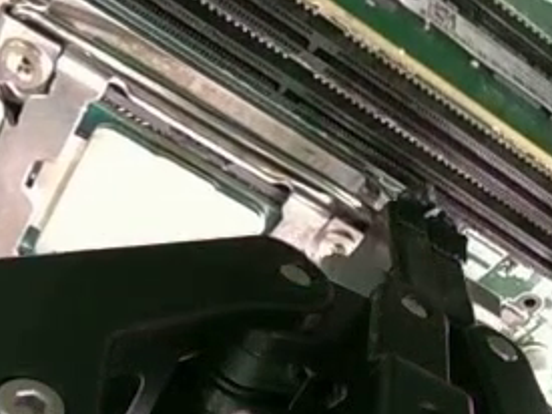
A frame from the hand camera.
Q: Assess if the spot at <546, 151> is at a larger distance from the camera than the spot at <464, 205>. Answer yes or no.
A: No.
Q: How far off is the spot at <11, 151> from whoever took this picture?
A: ~165 mm.
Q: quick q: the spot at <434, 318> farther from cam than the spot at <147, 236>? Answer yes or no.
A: No.
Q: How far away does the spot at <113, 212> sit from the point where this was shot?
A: ~169 mm.
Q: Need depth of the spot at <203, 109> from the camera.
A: ~158 mm.
